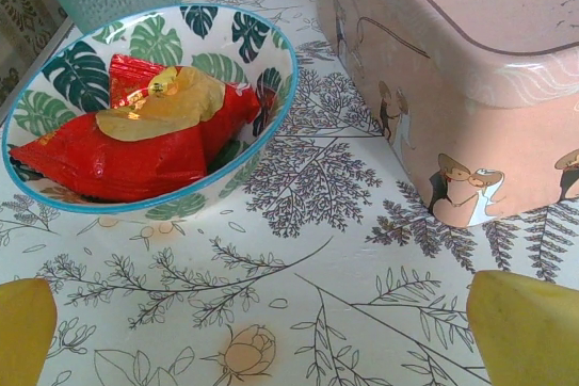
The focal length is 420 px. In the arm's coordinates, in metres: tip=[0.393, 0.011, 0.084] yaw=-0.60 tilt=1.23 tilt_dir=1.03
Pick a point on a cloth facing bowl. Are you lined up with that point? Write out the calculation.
Cloth facing bowl: pixel (79, 79)
Going straight down, the gripper lands at: (291, 379)
Offset right in the picture ≈ -0.091 m
Offset up in the picture ≈ 0.123 m
Picture right, in the arm's axes = (cos(yaw), sin(yaw)) = (cos(-0.60), sin(-0.60)) = (0.825, -0.565)
Picture up, in the arm's axes = (-sin(yaw), cos(yaw)) = (0.565, 0.825)
Move = offset right × picture right + offset up × picture up = -0.091 × (0.825, -0.565) + 0.123 × (0.565, 0.825) = (-0.006, 0.153) m
New position = tip + move = (0.393, 0.011) + (-0.006, 0.153) = (0.387, 0.164) m
Distance to move = √((-0.006)² + 0.153²) = 0.153 m
Lined up (within 0.02 m)? 0.153 ≥ 0.02, so no
